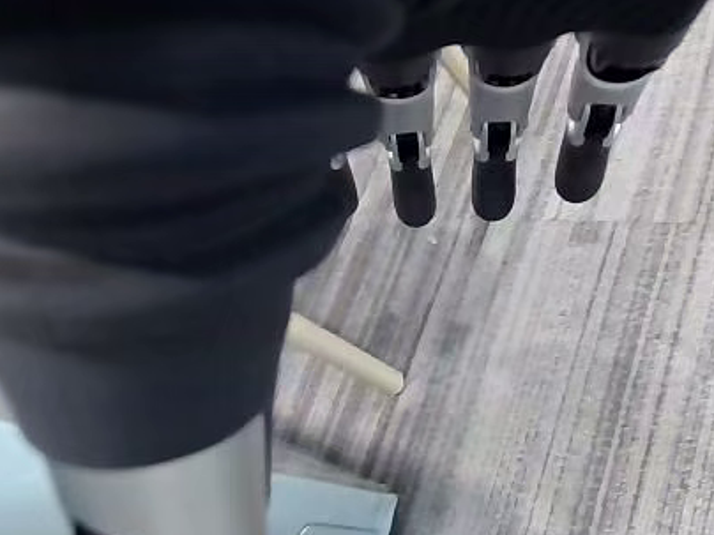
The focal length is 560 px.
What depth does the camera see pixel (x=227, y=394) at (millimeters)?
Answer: Approximately 66 mm.
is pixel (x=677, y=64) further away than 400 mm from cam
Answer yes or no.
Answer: Yes.
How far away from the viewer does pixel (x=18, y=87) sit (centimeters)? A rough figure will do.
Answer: I'd say 5 cm.
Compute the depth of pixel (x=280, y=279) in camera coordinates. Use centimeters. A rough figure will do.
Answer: I'd say 6 cm.
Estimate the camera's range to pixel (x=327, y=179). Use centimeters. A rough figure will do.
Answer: About 7 cm from the camera.
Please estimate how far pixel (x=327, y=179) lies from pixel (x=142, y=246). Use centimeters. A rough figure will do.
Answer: It's about 2 cm.
